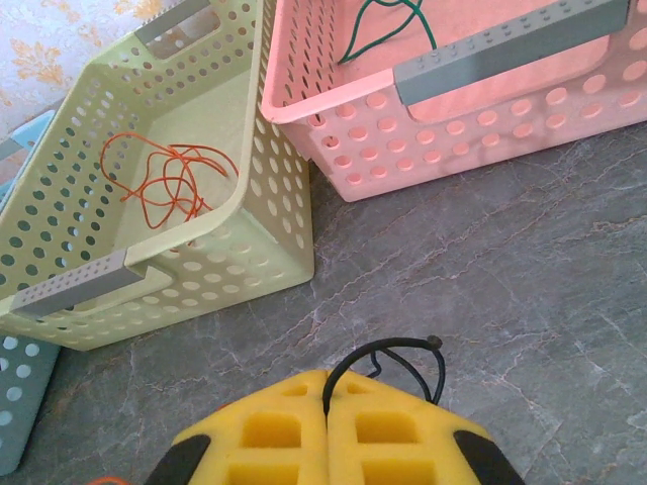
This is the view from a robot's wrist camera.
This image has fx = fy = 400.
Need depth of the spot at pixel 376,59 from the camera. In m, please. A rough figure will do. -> 0.31
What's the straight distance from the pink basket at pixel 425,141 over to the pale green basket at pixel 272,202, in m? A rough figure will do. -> 0.08
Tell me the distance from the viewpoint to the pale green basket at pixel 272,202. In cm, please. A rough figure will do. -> 20
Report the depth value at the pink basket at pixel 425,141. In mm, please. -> 197
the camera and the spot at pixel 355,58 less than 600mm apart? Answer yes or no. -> yes
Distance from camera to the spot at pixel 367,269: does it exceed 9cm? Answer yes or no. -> yes
